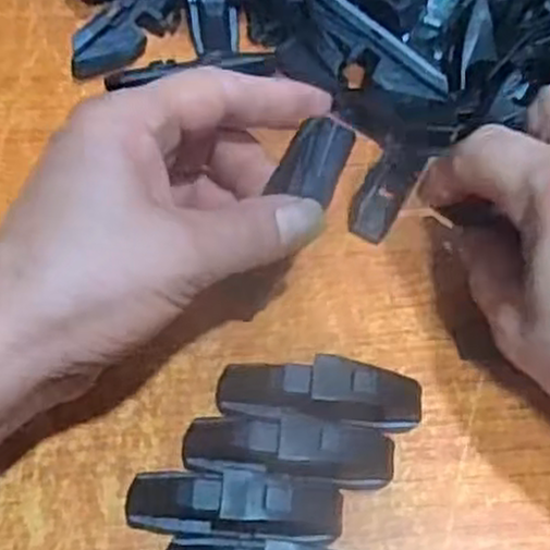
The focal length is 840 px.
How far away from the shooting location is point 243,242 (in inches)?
10.74

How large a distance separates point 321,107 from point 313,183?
0.03 metres

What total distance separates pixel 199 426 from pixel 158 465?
21mm

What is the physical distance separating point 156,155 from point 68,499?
127 millimetres

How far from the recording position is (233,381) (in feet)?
1.02

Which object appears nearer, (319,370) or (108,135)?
(108,135)

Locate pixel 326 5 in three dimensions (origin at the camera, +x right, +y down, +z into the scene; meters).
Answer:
(0.022, -0.114, 0.371)

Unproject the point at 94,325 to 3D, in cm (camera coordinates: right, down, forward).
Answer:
(-5.2, 1.5, 24.3)

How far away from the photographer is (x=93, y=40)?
380 millimetres

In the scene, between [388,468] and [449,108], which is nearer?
[388,468]

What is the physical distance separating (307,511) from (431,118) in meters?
0.18

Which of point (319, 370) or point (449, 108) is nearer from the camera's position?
point (319, 370)

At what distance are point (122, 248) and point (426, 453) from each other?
0.455ft

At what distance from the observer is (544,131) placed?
283 millimetres

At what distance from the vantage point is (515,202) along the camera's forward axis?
0.850ft

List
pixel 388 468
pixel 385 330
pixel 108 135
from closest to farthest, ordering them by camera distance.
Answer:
1. pixel 108 135
2. pixel 388 468
3. pixel 385 330

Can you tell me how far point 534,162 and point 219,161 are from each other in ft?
0.39

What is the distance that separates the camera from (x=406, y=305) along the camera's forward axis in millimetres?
337

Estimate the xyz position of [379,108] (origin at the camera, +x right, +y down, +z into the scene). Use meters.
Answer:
(0.046, -0.072, 0.373)

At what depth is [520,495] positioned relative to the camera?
0.30 meters

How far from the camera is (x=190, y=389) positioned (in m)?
0.32

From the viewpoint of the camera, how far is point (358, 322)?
1.097 feet

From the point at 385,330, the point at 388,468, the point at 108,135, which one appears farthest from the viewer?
the point at 385,330
